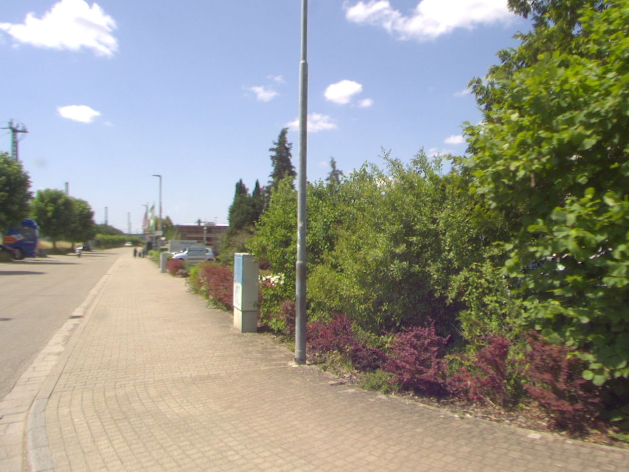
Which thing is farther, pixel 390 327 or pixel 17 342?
pixel 17 342

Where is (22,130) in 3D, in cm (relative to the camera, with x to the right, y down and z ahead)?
(-3236, -1136, 6106)

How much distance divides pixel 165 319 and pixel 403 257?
6.97 meters

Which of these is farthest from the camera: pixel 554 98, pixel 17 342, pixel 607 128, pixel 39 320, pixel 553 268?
pixel 39 320

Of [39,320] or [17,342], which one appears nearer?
[17,342]

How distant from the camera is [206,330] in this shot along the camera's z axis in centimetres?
961

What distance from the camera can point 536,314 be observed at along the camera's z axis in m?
4.66

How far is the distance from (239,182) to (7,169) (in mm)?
22592

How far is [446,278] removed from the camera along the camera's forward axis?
5.74 m

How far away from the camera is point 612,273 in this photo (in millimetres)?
3803

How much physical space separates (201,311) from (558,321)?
31.5 feet

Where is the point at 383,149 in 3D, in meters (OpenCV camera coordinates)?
(0.90, -1.07, 6.63)

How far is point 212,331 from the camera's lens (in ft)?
31.1

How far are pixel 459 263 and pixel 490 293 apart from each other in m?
0.48

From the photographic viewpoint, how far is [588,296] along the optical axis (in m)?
3.85

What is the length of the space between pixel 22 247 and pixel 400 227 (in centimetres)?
5261

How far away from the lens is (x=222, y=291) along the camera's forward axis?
1299 centimetres

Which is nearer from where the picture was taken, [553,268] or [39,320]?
[553,268]

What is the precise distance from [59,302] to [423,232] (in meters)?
11.9

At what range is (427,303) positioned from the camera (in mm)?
6152

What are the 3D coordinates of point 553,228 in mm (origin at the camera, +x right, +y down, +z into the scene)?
(2161, -67, 4496)

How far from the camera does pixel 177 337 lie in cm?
887

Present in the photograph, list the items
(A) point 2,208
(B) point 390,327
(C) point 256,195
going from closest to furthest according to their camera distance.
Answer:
(B) point 390,327 < (C) point 256,195 < (A) point 2,208
